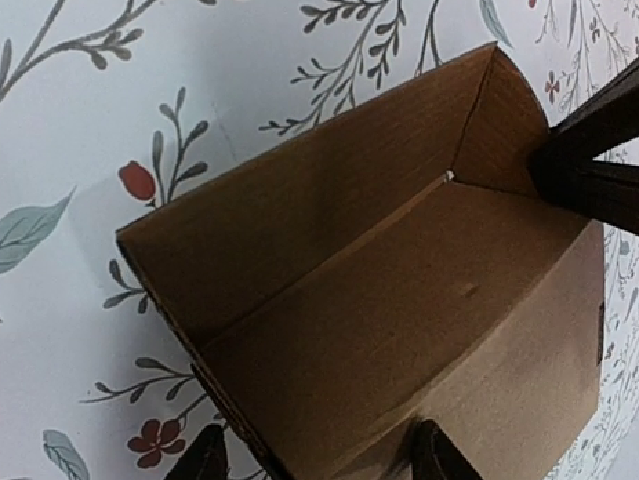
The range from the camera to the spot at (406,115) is 0.134 m.
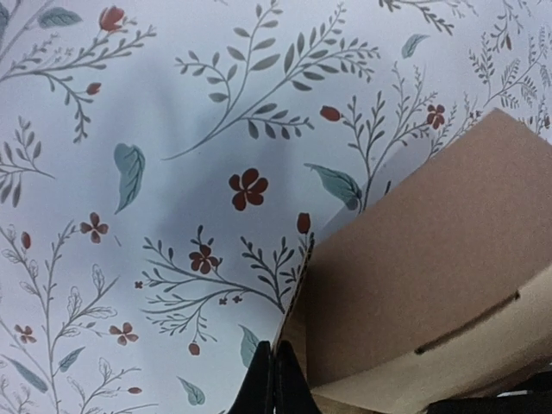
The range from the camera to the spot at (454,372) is 0.080 m.
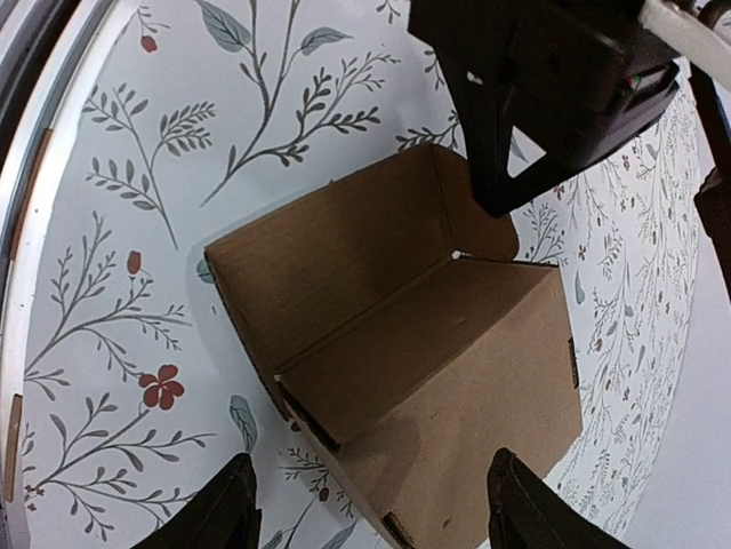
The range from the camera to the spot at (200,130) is 0.136 m.
